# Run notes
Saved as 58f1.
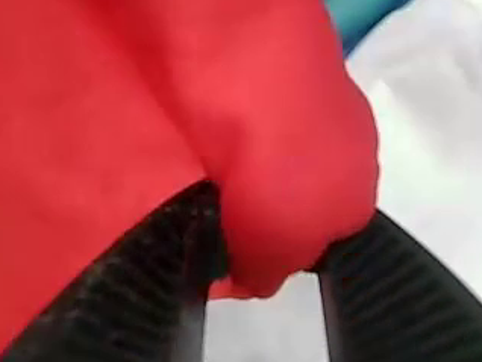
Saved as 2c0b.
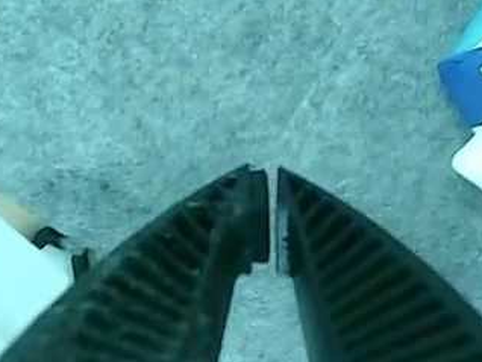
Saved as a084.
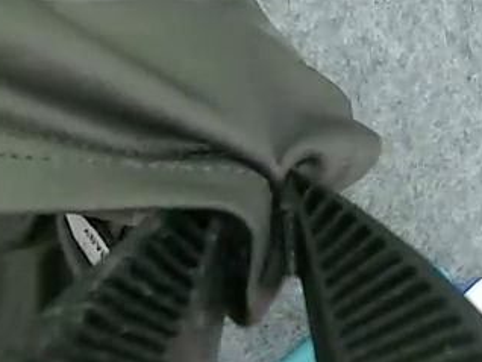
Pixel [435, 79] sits 30.8 cm from the camera.
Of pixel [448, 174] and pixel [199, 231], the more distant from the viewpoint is pixel [448, 174].
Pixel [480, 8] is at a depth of 31.4 cm.
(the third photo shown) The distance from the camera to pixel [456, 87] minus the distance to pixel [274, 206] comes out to 17.6 cm.
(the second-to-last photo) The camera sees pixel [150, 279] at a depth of 10.7 cm.
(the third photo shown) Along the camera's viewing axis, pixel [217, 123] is 14.3 cm out.
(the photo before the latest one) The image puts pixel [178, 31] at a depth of 23.2 cm.
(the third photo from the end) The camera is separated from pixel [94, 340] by 9.3 cm.
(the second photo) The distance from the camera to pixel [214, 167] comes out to 25.6 cm.
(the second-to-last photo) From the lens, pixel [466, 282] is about 28.2 cm away.
